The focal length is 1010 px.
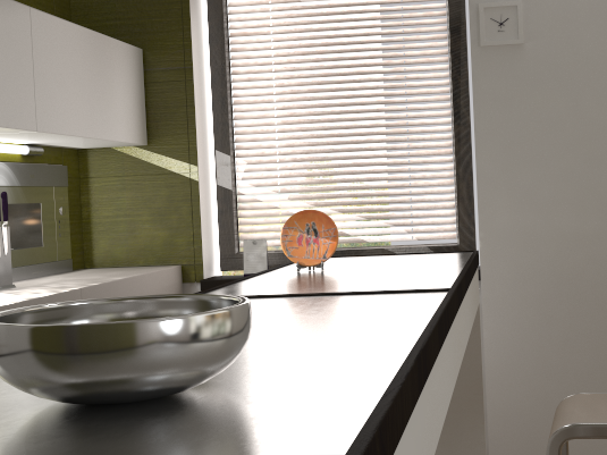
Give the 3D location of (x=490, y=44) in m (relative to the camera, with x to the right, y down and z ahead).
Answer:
(0.79, -0.77, 4.17)

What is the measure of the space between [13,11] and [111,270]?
53.9 inches

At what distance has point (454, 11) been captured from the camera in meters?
4.48

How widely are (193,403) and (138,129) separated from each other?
11.4 feet

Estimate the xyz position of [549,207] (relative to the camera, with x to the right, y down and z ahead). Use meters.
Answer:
(1.04, -0.09, 4.17)

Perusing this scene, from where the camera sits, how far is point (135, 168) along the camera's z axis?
4651mm

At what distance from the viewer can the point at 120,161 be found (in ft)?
15.3

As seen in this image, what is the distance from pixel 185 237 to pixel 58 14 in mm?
1130

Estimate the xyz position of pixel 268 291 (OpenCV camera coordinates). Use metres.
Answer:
(-0.09, 0.16, 2.54)

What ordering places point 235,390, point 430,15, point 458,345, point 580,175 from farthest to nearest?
1. point 430,15
2. point 580,175
3. point 458,345
4. point 235,390

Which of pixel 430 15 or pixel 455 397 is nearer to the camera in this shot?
pixel 455 397

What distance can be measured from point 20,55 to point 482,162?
6.16 ft

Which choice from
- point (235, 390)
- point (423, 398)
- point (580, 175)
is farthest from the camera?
point (580, 175)

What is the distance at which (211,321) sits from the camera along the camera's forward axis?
3.73 ft

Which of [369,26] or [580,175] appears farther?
[369,26]

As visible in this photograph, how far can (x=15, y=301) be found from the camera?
318 centimetres

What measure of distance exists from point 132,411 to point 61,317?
26 cm

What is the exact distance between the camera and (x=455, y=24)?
4.48 metres

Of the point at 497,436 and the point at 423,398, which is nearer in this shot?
the point at 423,398

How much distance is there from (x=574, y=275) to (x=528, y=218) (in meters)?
0.31

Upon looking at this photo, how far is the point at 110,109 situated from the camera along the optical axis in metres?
4.22

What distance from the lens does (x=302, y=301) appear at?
2242 mm

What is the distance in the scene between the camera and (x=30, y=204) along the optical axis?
4209mm
